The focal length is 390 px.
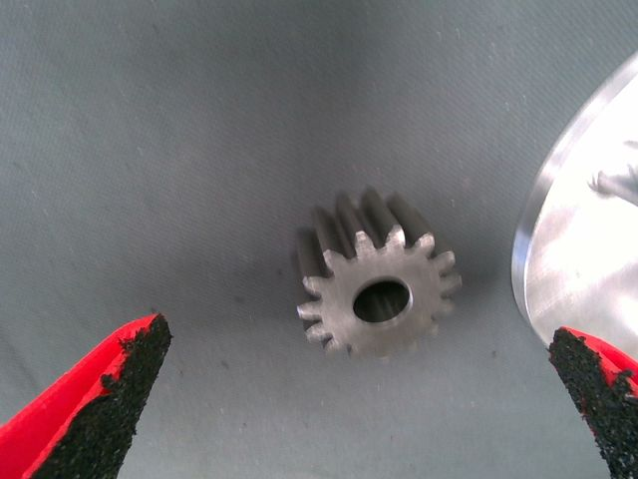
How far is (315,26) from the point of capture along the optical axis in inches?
3.45

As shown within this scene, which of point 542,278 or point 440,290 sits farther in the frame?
point 542,278

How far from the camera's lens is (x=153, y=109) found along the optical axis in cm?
9.0

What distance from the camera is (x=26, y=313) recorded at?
0.112 metres

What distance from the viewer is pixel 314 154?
102mm

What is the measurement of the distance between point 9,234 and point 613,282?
0.618 feet

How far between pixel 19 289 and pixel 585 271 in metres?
0.176

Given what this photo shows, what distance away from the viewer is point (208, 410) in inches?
5.67

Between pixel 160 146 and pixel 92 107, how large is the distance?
0.017 metres

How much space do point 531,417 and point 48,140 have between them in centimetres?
21.3

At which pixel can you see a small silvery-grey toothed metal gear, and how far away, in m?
[378, 274], 0.094 m

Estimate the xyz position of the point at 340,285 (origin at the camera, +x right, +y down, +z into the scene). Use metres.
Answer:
(0.003, 0.010, 0.094)

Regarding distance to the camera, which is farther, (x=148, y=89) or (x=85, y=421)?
(x=148, y=89)

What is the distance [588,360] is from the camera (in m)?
0.083

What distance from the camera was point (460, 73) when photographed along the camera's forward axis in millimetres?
98

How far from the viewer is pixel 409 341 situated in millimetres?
107

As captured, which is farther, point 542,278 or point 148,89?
point 542,278

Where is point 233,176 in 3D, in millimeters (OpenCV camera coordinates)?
(-24, -18, 101)
